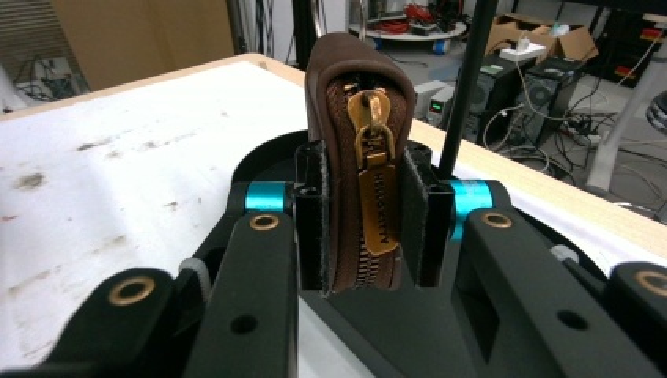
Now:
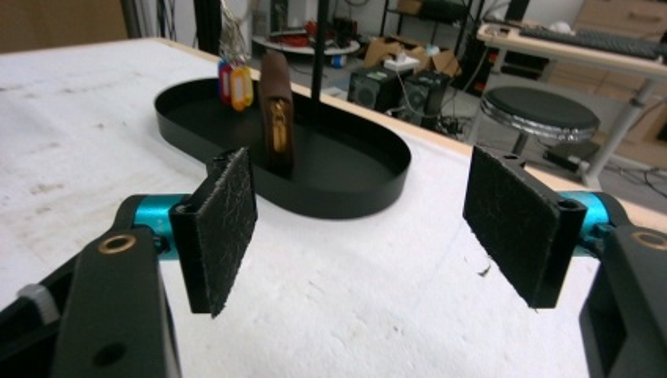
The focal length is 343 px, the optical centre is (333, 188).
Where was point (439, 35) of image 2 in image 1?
[568, 8]
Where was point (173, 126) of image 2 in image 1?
hidden
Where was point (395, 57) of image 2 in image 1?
[515, 45]
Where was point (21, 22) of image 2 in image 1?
[144, 33]
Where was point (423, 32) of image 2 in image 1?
[548, 6]
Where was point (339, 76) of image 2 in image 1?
[441, 64]
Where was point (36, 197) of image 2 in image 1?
hidden
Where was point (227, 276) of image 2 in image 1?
on the gripper
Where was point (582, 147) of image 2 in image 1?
out of view
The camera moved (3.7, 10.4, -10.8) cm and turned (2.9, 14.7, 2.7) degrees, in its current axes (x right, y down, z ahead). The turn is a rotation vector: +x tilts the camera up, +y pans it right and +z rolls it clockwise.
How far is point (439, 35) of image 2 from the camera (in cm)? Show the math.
Same point in image 1: (568, 8)
Lens distortion: small
Without the rotation = (568, 8) rotated by (-2.9, -14.7, -2.7) degrees = (446, 42)
Parallax in x = 446 - 439 = 7 px, too small to triangulate
Depth by eye ≈ 301.1 cm
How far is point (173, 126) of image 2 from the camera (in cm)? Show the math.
Same point in image 1: hidden, so can't triangulate
Depth by eye ≈ 33.0 cm
